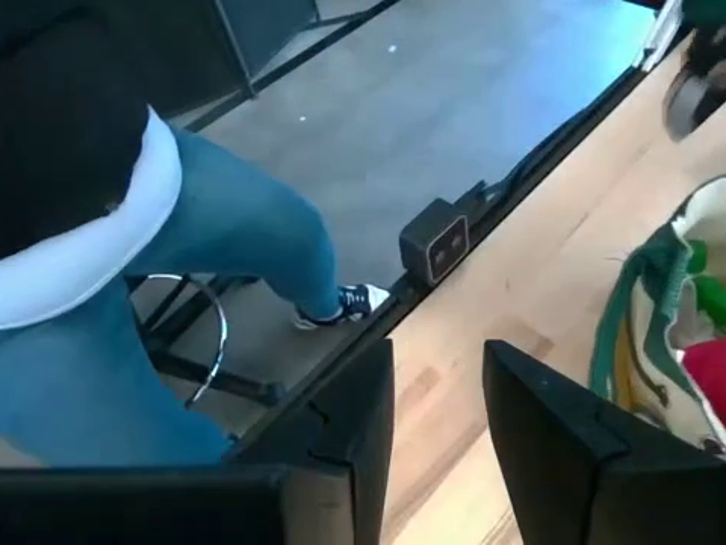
does the camera sit more than 4.1 metres from point (283, 47)
(yes/no)
Answer: No
Checking: how far is point (575, 140) from my camera right now in metres? A rough figure will do.
Answer: ~0.4 metres
Tell me the distance from the viewpoint to point (371, 24). [metres] A rough figure will do.
Answer: ~2.1 metres
Which one is more distant from the lens: point (309, 102) or point (626, 87)?
Answer: Point (309, 102)
Let me check the distance from point (626, 87) to point (575, 140). [metres] A rough figure will do.
Answer: ~0.1 metres
Checking: how far is point (285, 132) from my camera right now in metres? A rough figure will do.
Answer: ~1.8 metres
Checking: how far is point (285, 132) from point (371, 24) in metres? A rough figure will do.
Answer: ~0.7 metres
